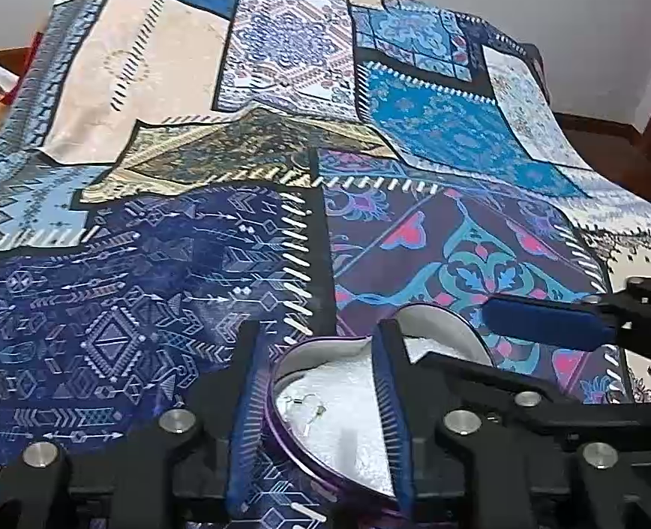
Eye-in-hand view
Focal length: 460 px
From the look of it, the surface at 431,184 is 31.5 centimetres from the camera.
Comparing how far the surface at 154,489 and the surface at 339,376 are from the camera, the nearer is the surface at 154,489.
The image puts the surface at 139,288 at a depth of 21.5 centimetres.
The surface at 505,12 is farther from the camera than the surface at 440,231 by 110.2 centimetres.
The distance of the surface at 366,514 from the surface at 431,184 is about 22.5 centimetres.
The surface at 366,514 has a depth from the camera of 16.1 centimetres.
Between the surface at 440,231 and the surface at 505,12, the distance is 151.9 centimetres.
